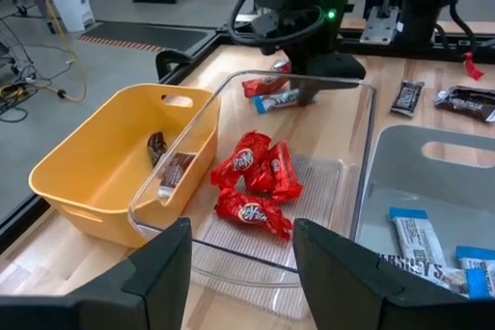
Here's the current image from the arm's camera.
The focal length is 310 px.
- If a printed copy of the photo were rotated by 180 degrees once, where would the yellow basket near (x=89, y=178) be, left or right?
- right
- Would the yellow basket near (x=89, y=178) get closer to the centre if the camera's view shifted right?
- no
